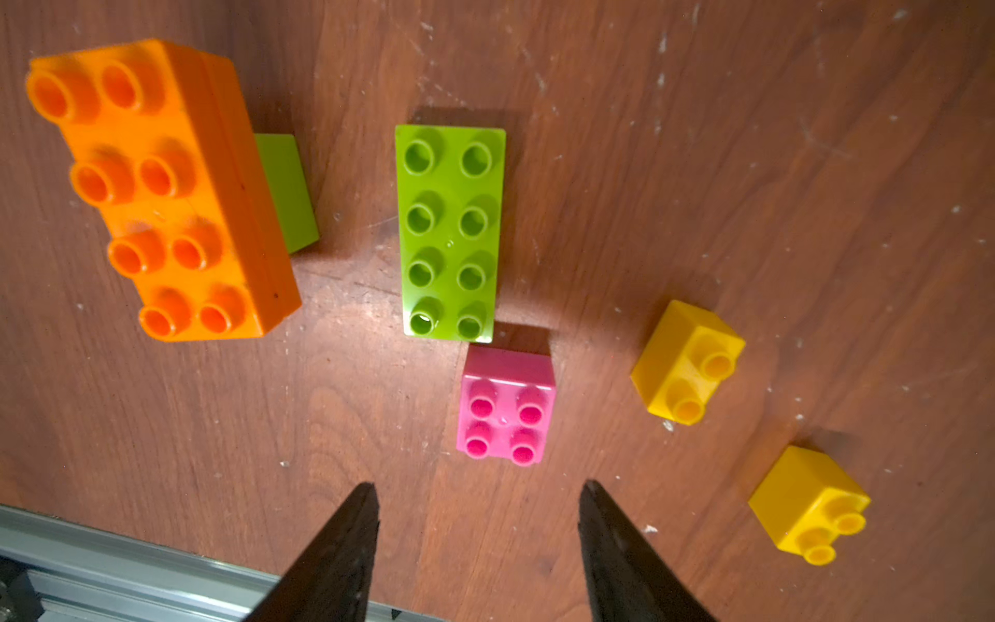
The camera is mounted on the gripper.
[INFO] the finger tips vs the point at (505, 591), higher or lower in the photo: Higher.
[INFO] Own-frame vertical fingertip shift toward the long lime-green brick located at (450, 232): Up.
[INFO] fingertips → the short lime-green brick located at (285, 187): 10.4 cm.
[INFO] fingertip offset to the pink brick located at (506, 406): 0.7 cm right, 0.8 cm up, 2.8 cm forward.
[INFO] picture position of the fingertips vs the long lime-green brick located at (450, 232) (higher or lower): Lower.
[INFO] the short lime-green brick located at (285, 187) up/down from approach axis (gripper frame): 7.0 cm up.
